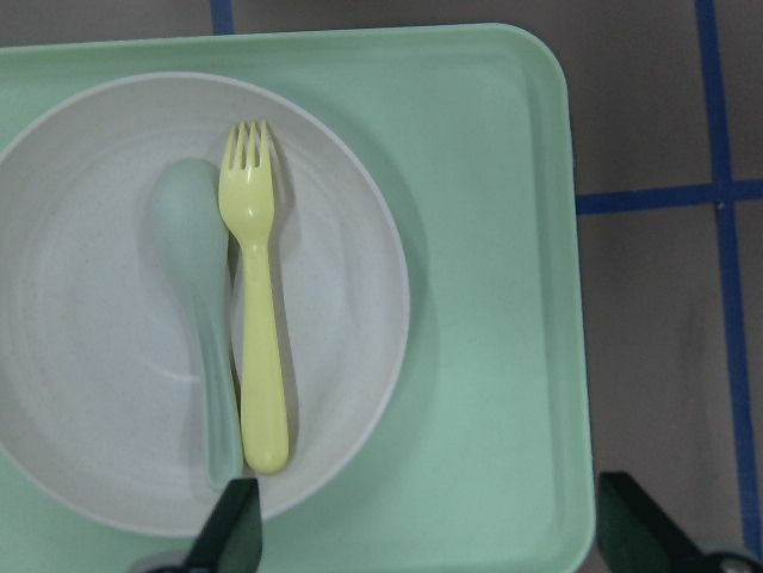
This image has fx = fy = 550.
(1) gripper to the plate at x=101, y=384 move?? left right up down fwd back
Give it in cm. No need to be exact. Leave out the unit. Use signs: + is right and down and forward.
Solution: -14, 0, 10
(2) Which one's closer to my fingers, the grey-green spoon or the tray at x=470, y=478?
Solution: tray
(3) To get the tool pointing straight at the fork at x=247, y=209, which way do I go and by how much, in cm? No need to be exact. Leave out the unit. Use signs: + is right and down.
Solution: -7, -8
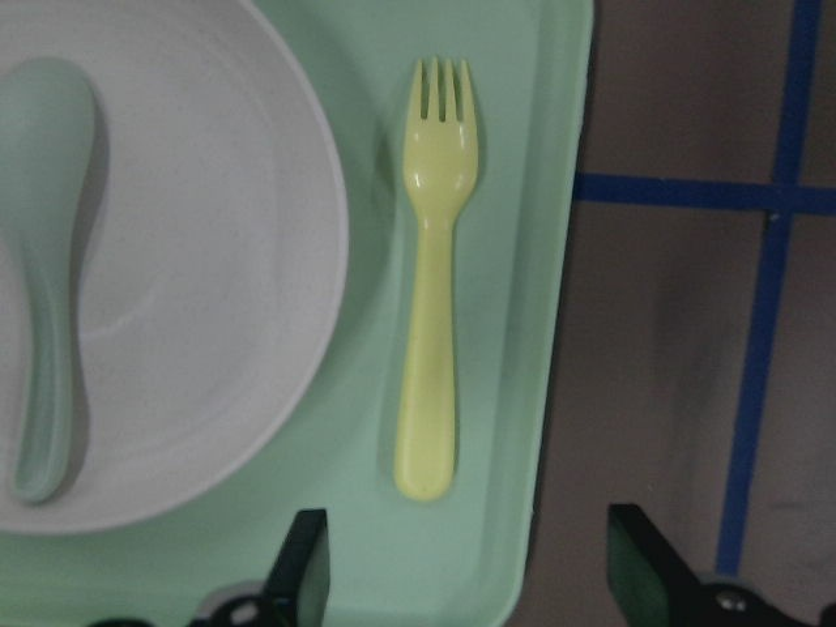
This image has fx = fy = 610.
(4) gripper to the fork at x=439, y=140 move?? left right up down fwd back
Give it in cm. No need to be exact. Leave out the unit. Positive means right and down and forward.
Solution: -1, -12, 9
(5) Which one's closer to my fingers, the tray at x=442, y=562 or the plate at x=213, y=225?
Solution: tray
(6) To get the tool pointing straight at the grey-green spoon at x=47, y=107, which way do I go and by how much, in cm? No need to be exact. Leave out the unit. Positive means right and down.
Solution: -16, -13
